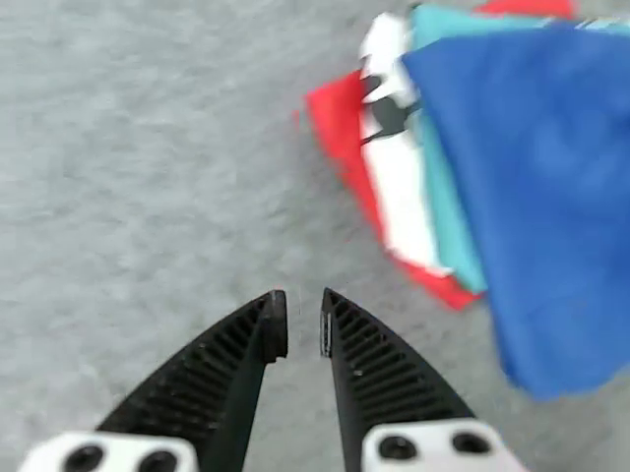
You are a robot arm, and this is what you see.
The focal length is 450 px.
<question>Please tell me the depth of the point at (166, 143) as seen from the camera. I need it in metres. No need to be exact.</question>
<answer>0.24 m.</answer>
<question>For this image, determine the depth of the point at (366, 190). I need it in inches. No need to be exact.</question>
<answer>9 in.</answer>
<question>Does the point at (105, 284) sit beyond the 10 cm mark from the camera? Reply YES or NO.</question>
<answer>YES.</answer>
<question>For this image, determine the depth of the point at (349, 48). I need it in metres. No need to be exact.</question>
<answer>0.26 m.</answer>
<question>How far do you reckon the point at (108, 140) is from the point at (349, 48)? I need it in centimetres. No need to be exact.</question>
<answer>14 cm.</answer>
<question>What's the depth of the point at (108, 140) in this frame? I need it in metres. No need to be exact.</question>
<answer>0.24 m.</answer>
